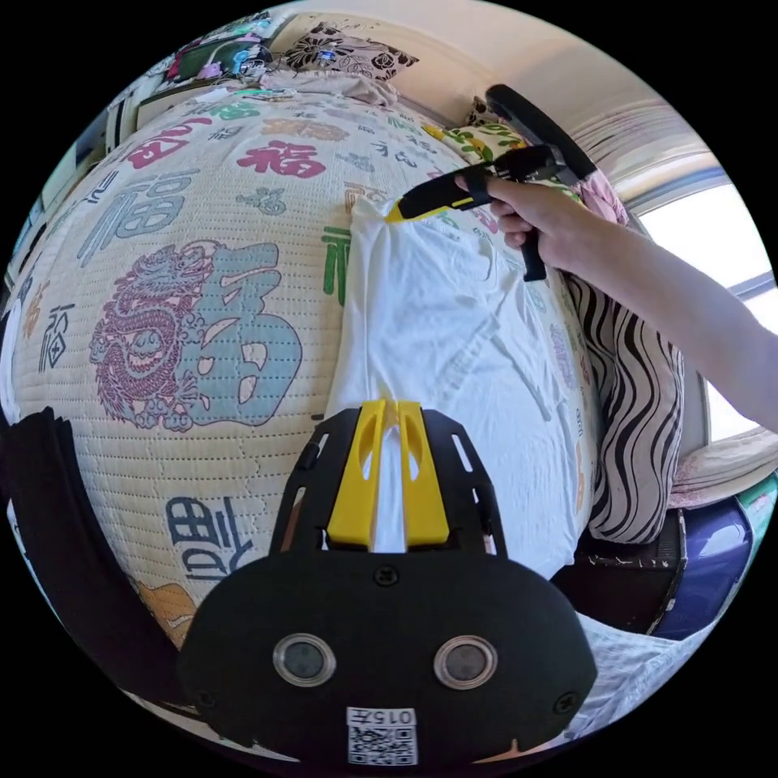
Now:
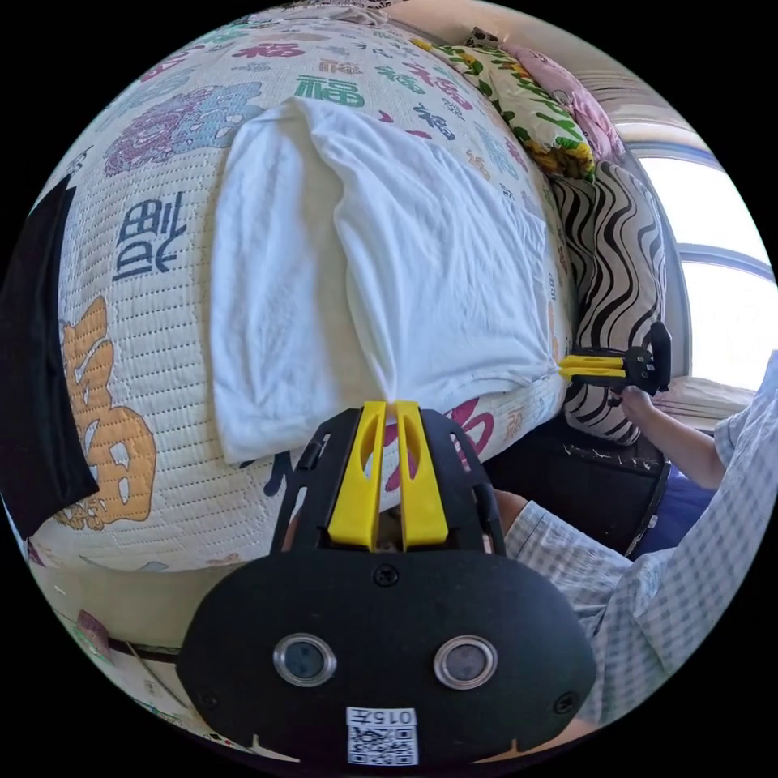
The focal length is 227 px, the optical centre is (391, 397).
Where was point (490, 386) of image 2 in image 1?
hidden
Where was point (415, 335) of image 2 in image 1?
hidden
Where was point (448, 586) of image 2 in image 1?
on the gripper
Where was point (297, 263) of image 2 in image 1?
hidden
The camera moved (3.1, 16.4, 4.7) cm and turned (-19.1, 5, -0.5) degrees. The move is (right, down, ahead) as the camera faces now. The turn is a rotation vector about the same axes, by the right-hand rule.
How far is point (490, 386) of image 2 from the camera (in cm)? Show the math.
In image 1: hidden, so can't triangulate
Depth by eye ≈ 25.0 cm
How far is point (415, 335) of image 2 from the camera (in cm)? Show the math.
In image 1: hidden, so can't triangulate
Depth by eye ≈ 19.3 cm
